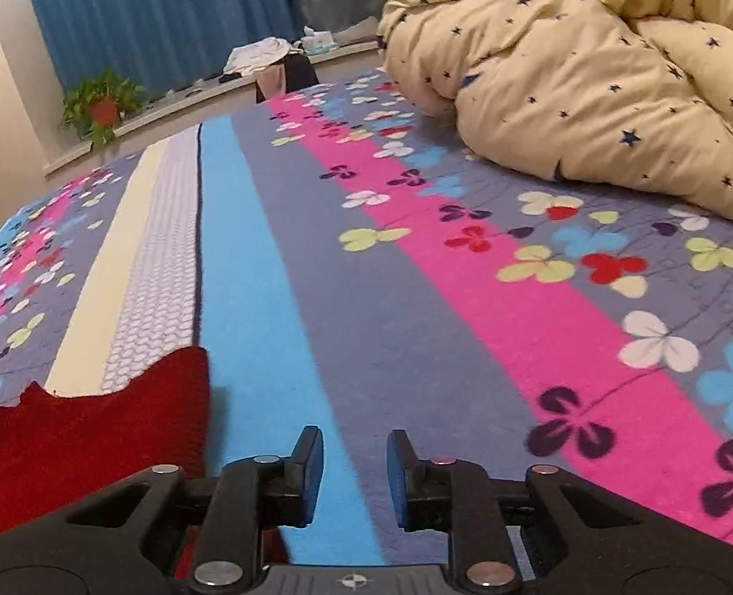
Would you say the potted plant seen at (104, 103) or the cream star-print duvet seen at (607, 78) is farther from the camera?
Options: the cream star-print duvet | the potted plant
the potted plant

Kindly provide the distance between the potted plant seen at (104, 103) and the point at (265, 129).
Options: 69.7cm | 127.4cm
127.4cm

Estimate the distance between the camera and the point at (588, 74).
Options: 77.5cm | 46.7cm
46.7cm

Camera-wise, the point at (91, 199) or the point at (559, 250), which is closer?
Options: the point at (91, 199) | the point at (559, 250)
the point at (559, 250)

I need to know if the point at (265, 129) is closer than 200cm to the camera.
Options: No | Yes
Yes

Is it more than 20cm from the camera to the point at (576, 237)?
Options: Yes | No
Yes

